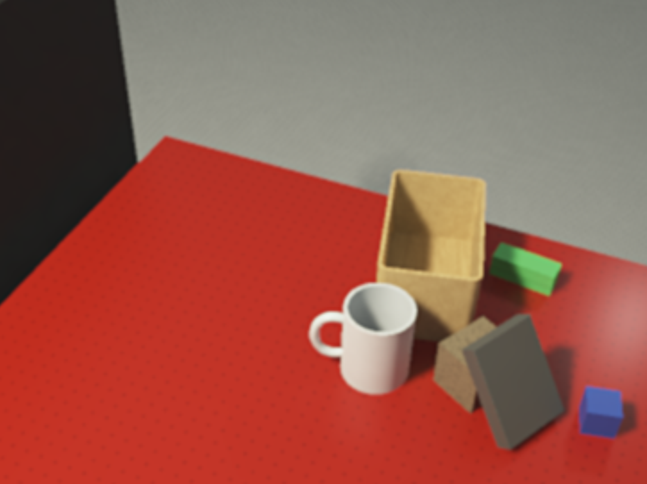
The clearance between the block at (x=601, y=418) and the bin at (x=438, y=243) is 150 mm.
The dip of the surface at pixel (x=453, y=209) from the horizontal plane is 90 deg.
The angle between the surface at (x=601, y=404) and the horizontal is 1 deg.
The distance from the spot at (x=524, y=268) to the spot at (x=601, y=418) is 242 mm.
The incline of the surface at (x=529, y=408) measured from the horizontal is 52 deg.
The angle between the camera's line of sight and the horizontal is 41 deg.
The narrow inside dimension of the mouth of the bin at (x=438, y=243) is 111 mm.
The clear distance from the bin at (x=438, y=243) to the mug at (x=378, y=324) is 15 mm.
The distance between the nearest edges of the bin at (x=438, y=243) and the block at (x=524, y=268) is 21 mm.
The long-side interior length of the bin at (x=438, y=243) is 185 mm.
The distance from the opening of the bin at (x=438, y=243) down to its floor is 102 mm.
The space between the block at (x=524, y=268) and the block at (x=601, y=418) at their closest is 179 mm.
